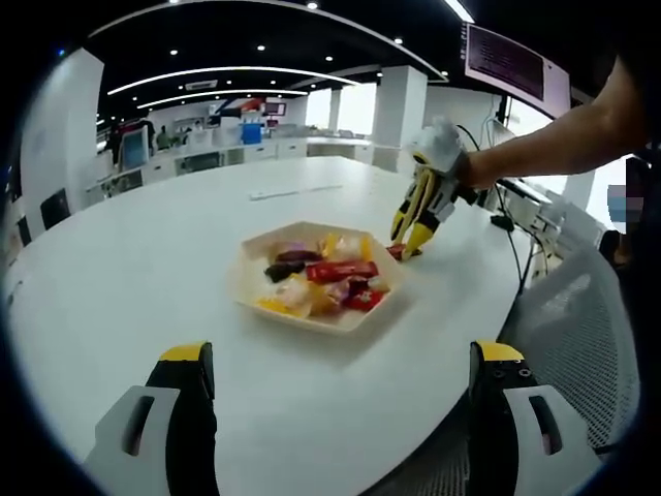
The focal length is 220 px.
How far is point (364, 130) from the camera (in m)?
5.092
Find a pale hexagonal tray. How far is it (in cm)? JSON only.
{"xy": [249, 283], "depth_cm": 25.1}
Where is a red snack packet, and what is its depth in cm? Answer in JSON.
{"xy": [322, 273], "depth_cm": 27.4}
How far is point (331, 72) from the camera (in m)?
4.431
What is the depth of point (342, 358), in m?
0.194
